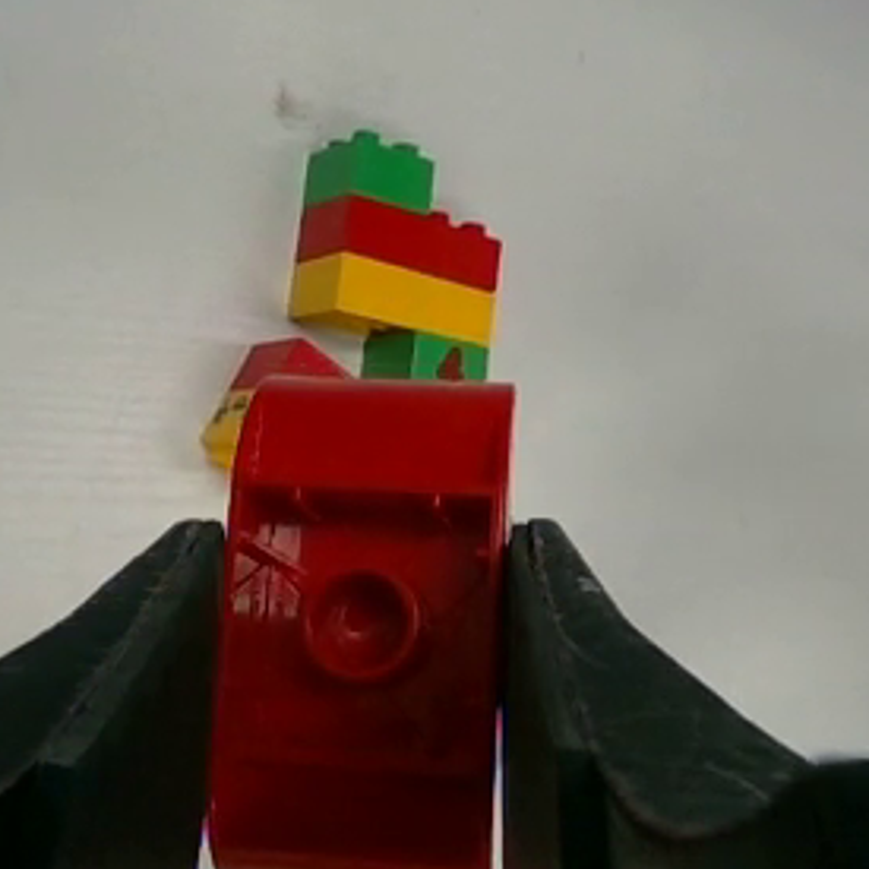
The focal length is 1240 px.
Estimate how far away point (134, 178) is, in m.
0.388
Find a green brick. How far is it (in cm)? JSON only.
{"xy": [355, 169], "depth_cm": 39.9}
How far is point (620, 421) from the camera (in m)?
0.502
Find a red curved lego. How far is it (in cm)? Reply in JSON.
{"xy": [355, 722], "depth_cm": 13.4}
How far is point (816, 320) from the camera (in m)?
0.576
